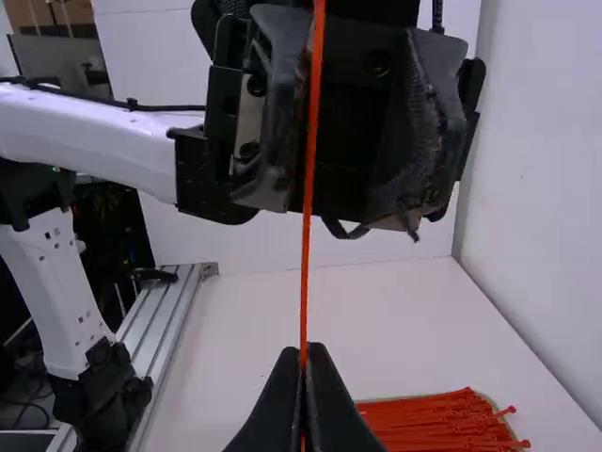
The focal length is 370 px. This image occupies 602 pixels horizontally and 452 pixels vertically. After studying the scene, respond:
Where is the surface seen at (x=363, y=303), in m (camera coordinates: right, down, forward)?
(0.135, 0.161, 0.814)

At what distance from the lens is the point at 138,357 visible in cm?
65.1

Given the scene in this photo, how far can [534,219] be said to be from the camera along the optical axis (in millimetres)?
668

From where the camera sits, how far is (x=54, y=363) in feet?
1.380

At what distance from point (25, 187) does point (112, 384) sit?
0.890 ft

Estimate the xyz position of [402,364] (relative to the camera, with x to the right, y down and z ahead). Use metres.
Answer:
(0.177, 0.238, 0.652)

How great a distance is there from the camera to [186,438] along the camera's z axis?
1.788 feet

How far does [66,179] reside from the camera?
1.234 feet

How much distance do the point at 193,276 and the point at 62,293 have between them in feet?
1.652

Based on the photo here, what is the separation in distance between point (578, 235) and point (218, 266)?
0.752 metres

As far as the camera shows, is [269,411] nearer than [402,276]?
Yes

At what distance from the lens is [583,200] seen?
55.4 cm

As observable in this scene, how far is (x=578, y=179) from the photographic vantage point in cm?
56.4

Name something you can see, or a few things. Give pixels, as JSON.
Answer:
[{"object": "red cable tie", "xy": [308, 236]}]

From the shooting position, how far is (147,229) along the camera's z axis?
89.5 cm

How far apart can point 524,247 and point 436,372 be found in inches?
11.70

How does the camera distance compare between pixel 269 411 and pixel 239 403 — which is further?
pixel 239 403

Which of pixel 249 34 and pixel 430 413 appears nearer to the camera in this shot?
pixel 249 34
